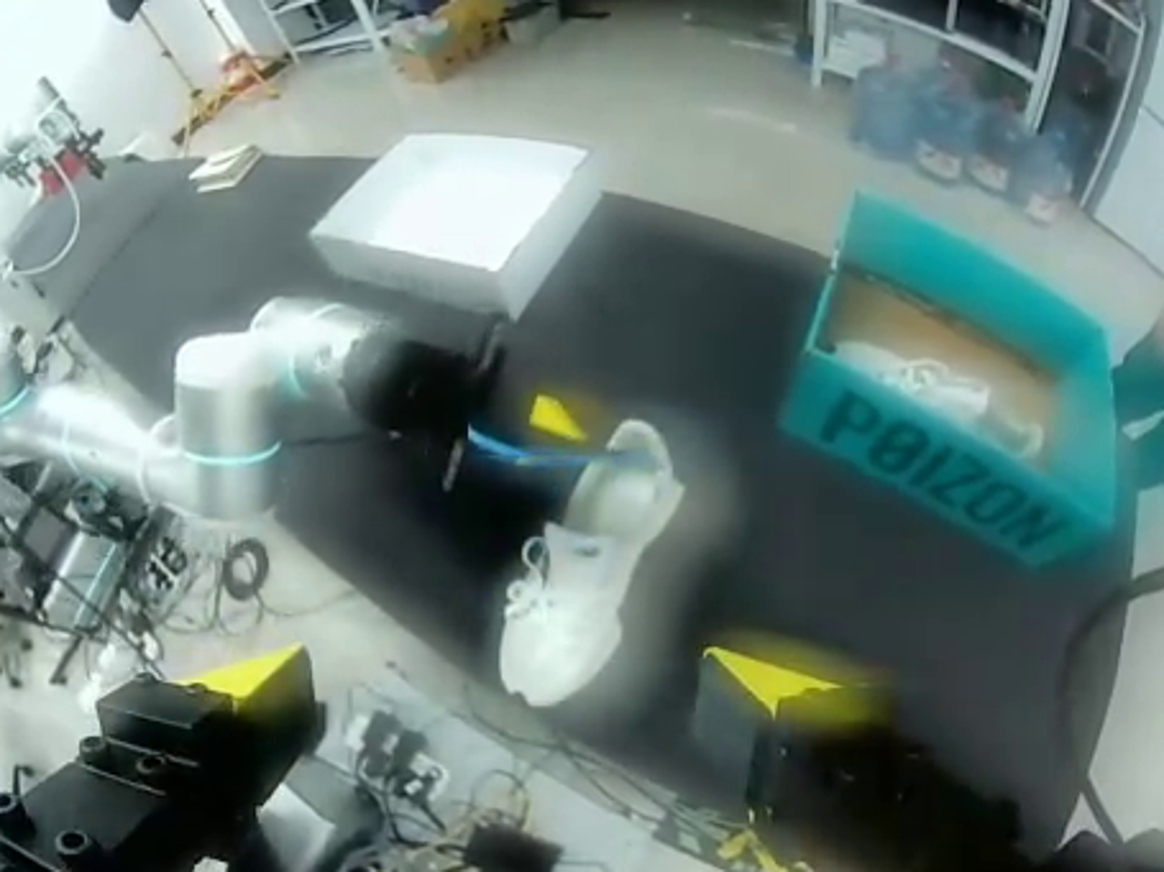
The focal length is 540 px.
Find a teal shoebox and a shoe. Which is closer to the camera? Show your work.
Teal shoebox: at (914, 290), depth ~ 56.4 cm
Shoe: at (561, 635), depth ~ 47.2 cm
Depths: 47.2 < 56.4
Answer: shoe
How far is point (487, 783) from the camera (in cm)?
106.0
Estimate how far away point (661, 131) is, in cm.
202.3
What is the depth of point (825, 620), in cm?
47.7
